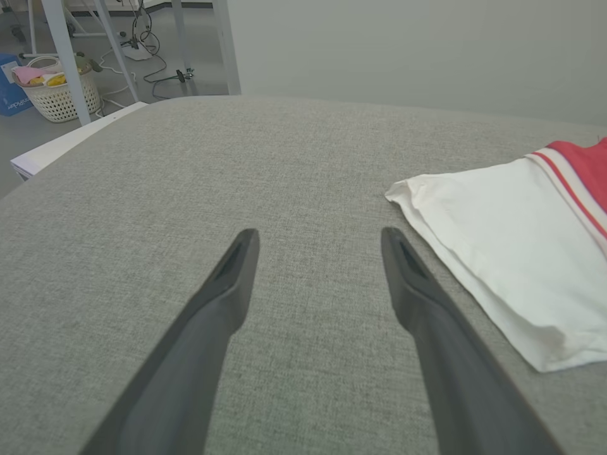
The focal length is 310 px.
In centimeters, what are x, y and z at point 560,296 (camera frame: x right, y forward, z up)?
(12.4, 14.5, -3.4)

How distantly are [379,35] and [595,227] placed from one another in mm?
440

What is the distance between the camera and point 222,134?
0.912 feet

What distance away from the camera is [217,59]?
156.8cm

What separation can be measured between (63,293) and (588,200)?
0.310m

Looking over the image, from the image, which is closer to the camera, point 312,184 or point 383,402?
point 383,402

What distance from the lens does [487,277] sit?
154 mm

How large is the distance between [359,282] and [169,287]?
0.099 metres

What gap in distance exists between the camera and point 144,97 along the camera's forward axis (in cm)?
125.1

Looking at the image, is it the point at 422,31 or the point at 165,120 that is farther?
the point at 422,31

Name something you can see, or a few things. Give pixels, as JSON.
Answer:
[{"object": "white box", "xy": [61, 145]}, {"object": "laundry basket", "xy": [61, 95]}]

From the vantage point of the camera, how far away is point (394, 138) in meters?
0.260

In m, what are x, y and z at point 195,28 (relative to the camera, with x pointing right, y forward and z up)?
(-0.734, 2.024, 1.352)

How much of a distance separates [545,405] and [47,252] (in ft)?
0.877

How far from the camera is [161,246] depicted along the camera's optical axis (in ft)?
0.603

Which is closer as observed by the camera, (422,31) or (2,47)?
(422,31)

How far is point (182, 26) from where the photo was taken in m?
1.278

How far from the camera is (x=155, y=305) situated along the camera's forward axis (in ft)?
0.513
